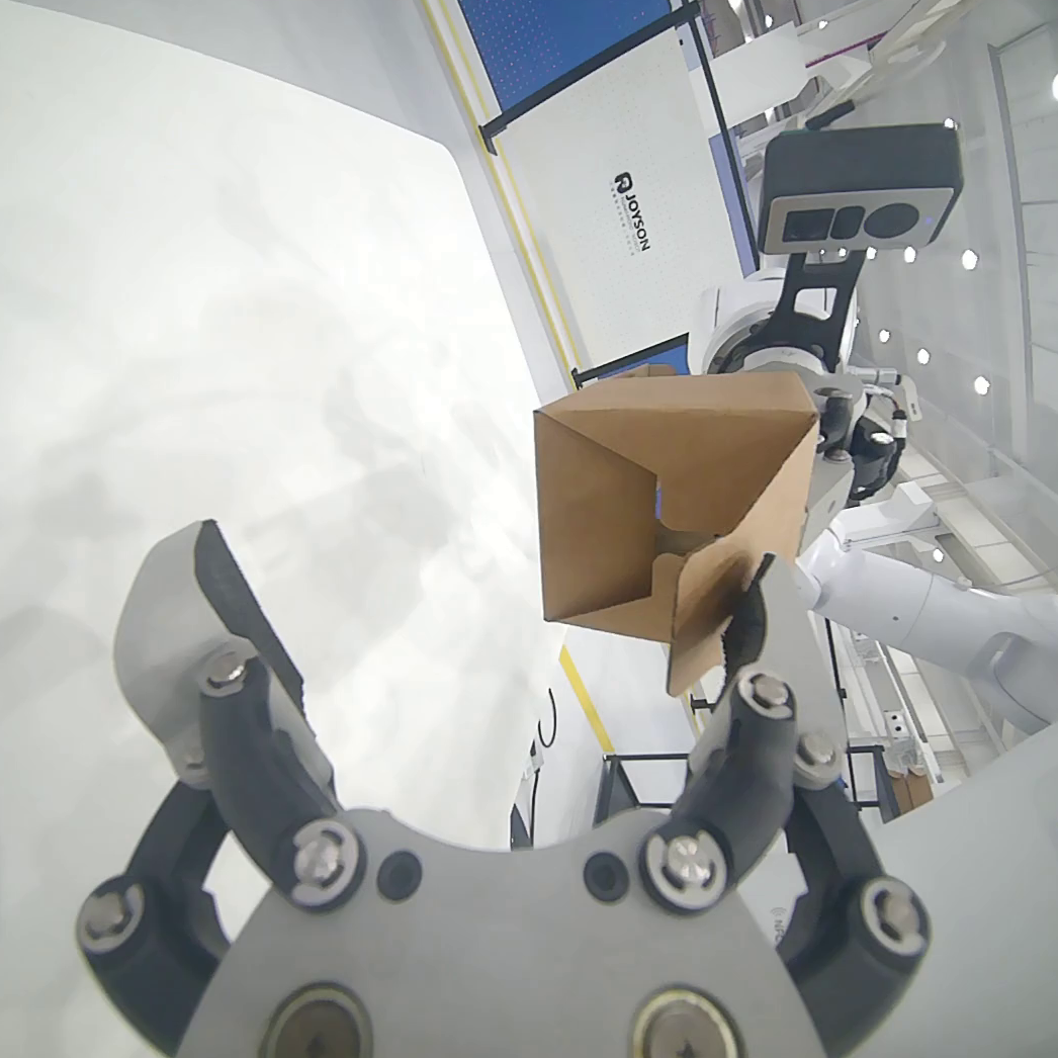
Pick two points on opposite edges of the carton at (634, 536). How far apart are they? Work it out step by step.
Real size: about 8.2 cm
Edges: (539, 539), (802, 532)
Size in the image = sqrt((802 - 539)^2 + (539 - 532)^2) = 263 px
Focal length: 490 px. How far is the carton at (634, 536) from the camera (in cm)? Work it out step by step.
Depth = focal length * real size / size in the image = 490 * 8.2 / 263 = 15.3 cm
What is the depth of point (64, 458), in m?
0.18
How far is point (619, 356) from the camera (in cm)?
291.9
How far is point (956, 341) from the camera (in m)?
4.64
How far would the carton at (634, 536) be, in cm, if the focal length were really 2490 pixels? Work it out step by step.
Depth = focal length * real size / size in the image = 2490 * 8.2 / 263 = 77.6 cm
